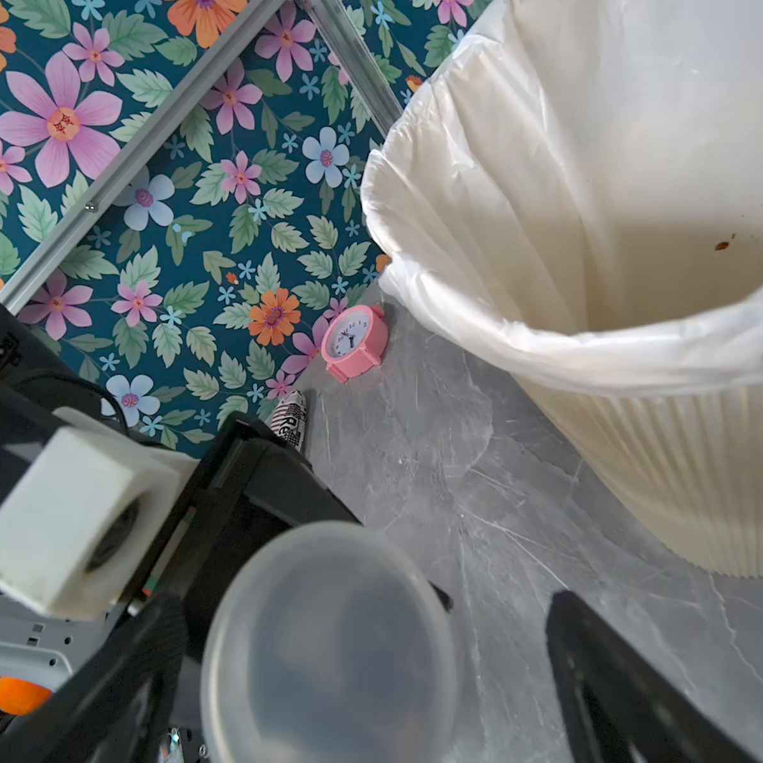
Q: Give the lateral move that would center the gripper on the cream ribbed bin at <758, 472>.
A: Right: 15.6 cm.
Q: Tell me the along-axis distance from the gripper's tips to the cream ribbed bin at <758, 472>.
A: 7.1 cm.
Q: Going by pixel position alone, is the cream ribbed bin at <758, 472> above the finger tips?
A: Yes.
